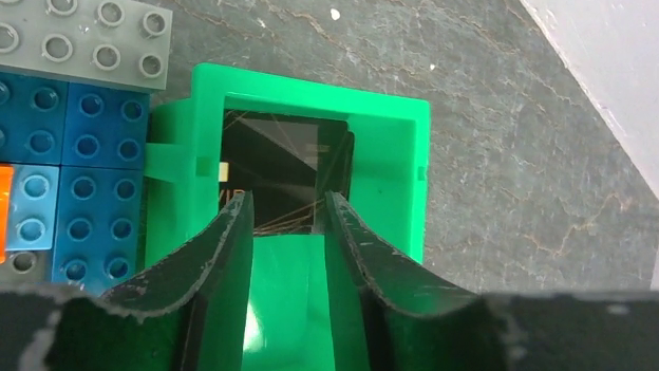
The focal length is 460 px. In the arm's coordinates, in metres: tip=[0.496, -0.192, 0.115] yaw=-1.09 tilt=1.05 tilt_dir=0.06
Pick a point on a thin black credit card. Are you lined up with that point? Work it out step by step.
Thin black credit card: pixel (278, 152)
Going straight down, the gripper lands at: (174, 191)
Error right in the image ~ 0.037 m
Error up in the image ~ 0.019 m
Image right, in the arm's axes = (cos(yaw), sin(yaw)) = (cos(-1.09), sin(-1.09)) = (0.462, -0.887)
Image up, in the arm's axes = (-sin(yaw), cos(yaw)) = (0.887, 0.462)
Move = error right * image right + error up * image up = 0.037 * (0.462, -0.887) + 0.019 * (0.887, 0.462) = (0.034, -0.024) m
Target = tip + move = (0.496, -0.192) + (0.034, -0.024) = (0.530, -0.216) m
Distance to move = sqrt(0.034**2 + (-0.024)**2) = 0.042 m
Lined up (within 0.02 m)? 0.042 >= 0.02, so no
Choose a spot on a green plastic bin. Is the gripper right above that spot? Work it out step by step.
Green plastic bin: pixel (390, 170)
Going straight down, the gripper lands at: (174, 191)
Error right in the image ~ 0.084 m
Error up in the image ~ 0.010 m
Image right, in the arm's axes = (cos(yaw), sin(yaw)) = (cos(-1.09), sin(-1.09)) = (0.462, -0.887)
Image up, in the arm's axes = (-sin(yaw), cos(yaw)) = (0.887, 0.462)
Move = error right * image right + error up * image up = 0.084 * (0.462, -0.887) + 0.010 * (0.887, 0.462) = (0.048, -0.070) m
Target = tip + move = (0.496, -0.192) + (0.048, -0.070) = (0.544, -0.262) m
Distance to move = sqrt(0.048**2 + (-0.070)**2) = 0.085 m
Lined up (within 0.02 m)? 0.085 >= 0.02, so no
